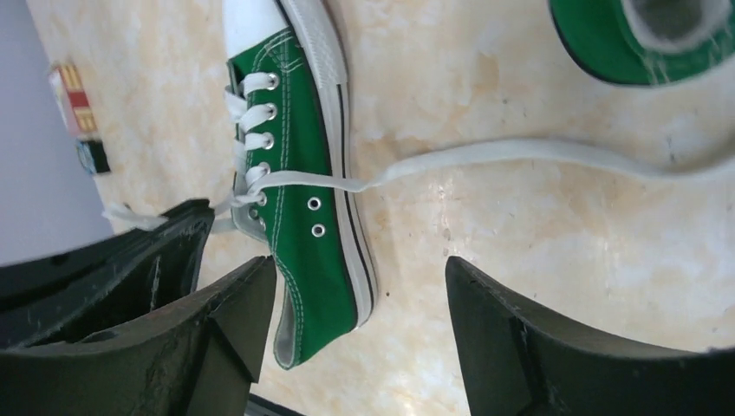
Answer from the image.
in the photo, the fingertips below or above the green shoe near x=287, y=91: below
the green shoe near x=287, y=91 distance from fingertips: 12.0 centimetres
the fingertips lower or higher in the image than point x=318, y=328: higher
